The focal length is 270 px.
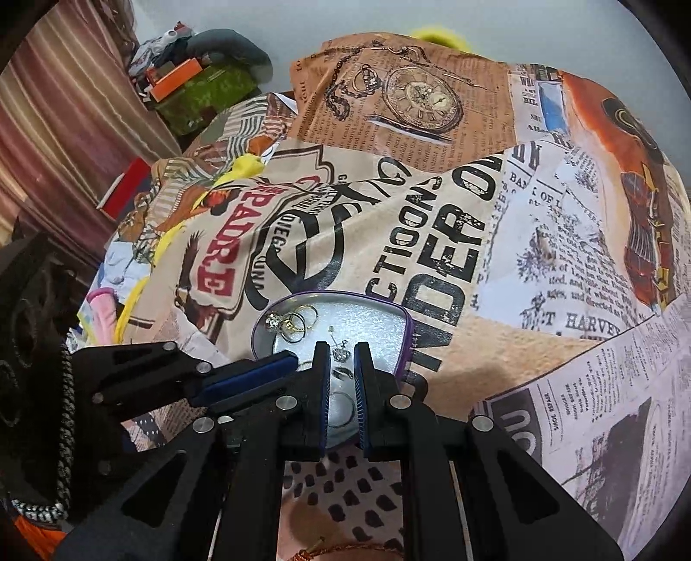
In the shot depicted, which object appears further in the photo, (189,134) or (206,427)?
(189,134)

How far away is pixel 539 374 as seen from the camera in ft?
0.368

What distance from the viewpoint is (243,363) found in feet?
0.401

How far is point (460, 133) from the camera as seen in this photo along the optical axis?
31.2 cm

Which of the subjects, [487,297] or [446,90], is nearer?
[487,297]

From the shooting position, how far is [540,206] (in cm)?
17.7

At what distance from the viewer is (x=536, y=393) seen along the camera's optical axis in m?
0.105

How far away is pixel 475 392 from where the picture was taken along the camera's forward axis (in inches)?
5.15

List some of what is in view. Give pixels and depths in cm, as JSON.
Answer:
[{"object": "newspaper-print cloth", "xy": [475, 216], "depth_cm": 18.7}, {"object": "heart-shaped purple tin", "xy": [402, 319], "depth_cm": 14.6}]

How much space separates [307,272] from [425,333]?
100 millimetres

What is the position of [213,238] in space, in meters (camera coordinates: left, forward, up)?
(0.118, 0.235, 0.044)

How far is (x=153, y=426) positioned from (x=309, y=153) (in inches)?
15.69

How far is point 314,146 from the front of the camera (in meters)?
0.361

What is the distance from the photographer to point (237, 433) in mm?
66

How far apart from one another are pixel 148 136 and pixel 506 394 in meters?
1.868

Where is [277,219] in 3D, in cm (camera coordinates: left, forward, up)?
(5.3, 22.6, 5.8)

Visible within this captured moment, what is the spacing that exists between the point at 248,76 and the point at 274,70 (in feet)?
0.529

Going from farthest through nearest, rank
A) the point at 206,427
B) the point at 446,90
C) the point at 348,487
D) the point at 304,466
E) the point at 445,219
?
1. the point at 446,90
2. the point at 445,219
3. the point at 304,466
4. the point at 348,487
5. the point at 206,427
